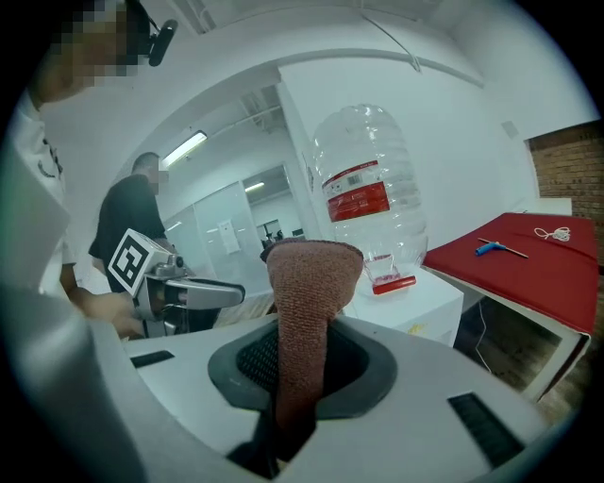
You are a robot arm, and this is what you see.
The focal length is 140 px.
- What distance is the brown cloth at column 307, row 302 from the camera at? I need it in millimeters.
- 74 millimeters
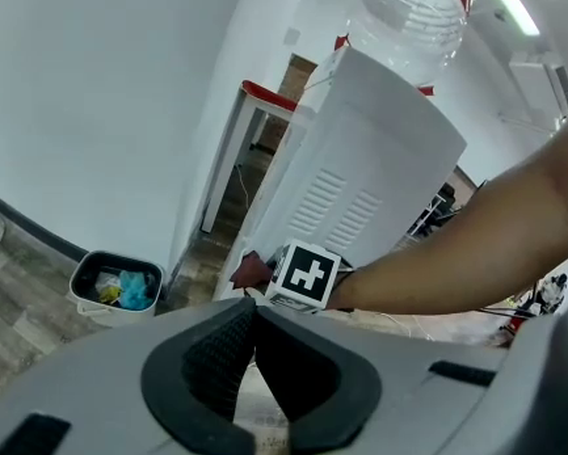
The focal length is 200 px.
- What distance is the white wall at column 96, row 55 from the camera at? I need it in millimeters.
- 198 millimeters
